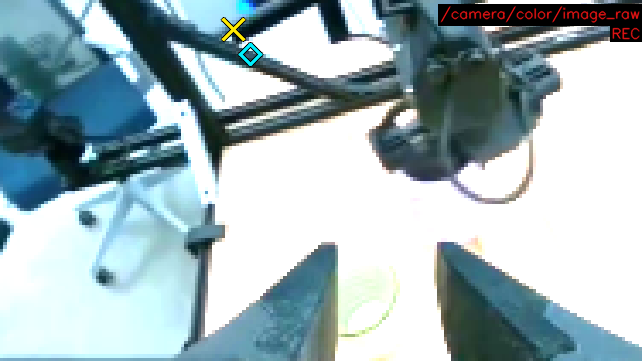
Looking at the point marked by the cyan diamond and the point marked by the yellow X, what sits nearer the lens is the point marked by the cyan diamond.
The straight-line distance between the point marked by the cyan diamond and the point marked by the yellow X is 257 millimeters.
